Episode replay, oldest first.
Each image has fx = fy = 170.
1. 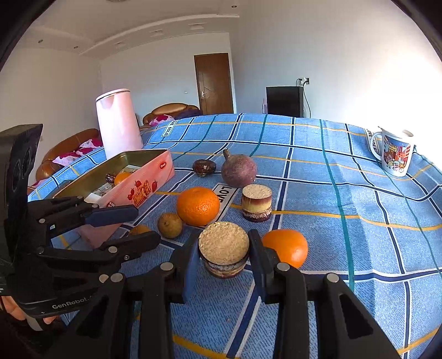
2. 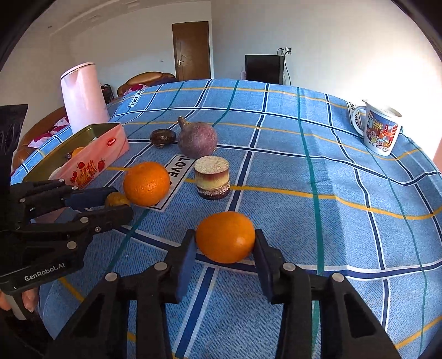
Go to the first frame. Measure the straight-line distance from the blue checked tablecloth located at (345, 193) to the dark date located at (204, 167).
About 21.8 centimeters, straight-line.
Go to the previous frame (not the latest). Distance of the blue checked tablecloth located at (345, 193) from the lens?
Looks like 19.0 centimeters.
